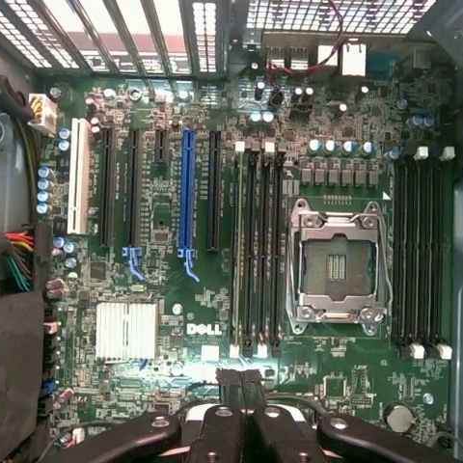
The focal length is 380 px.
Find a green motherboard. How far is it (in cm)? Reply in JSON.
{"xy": [348, 358], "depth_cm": 29.2}
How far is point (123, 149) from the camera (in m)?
0.295
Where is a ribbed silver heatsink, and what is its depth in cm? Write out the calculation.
Position in the image: (127, 331)
Endpoints: (96, 331), (156, 331)
Size in the image = 156 - 96 = 60 px
True size ≈ 4.4 cm
Distance = focal length × true size / size in the image = 380 × 4.4 / 60 = 27.9 cm
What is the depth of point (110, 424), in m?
0.289
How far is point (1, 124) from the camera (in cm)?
24.5
